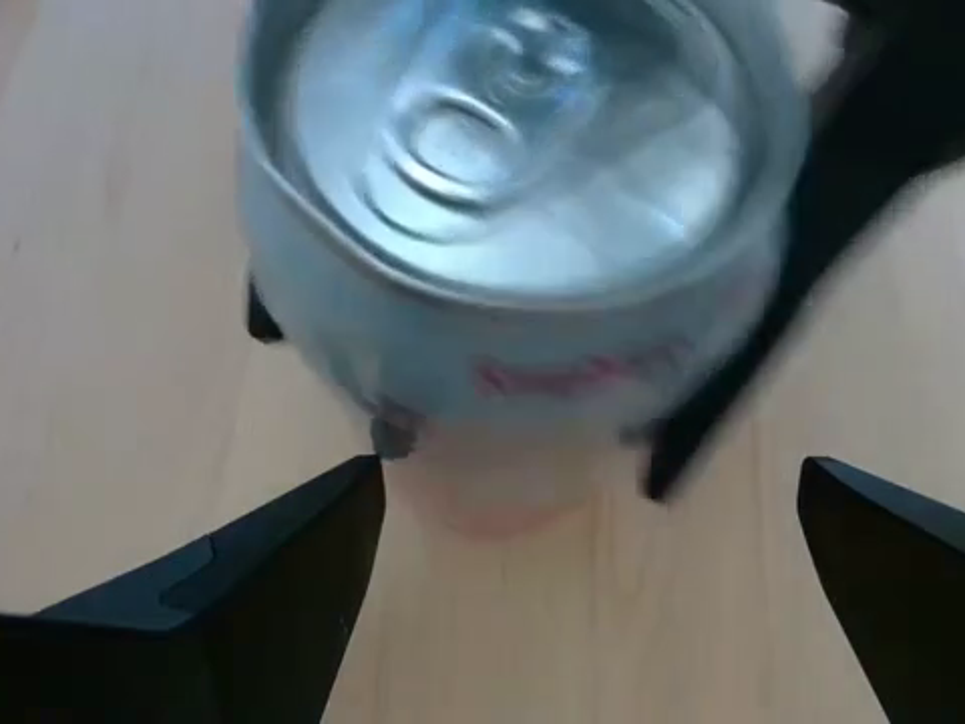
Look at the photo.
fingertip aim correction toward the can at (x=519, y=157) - left by 1.1cm; up by 5.2cm
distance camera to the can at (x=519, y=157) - 8.5cm
